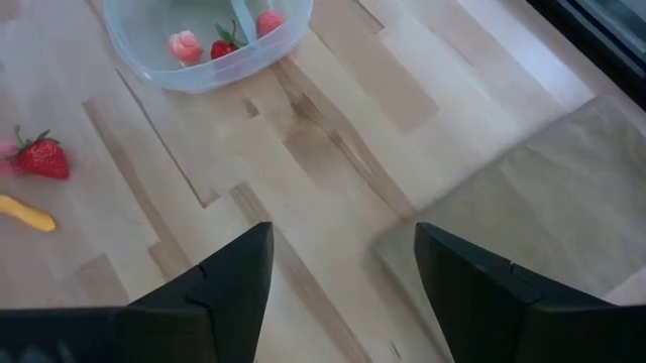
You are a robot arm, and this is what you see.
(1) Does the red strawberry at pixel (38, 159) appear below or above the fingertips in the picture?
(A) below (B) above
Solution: B
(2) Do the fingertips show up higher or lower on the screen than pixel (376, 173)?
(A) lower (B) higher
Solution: A
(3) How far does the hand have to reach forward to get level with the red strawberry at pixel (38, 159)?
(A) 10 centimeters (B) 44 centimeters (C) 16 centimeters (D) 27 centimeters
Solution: C
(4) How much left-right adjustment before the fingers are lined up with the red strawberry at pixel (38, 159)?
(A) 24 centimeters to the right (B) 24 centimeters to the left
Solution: B
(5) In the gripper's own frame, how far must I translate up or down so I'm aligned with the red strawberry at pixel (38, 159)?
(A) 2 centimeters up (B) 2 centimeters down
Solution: B
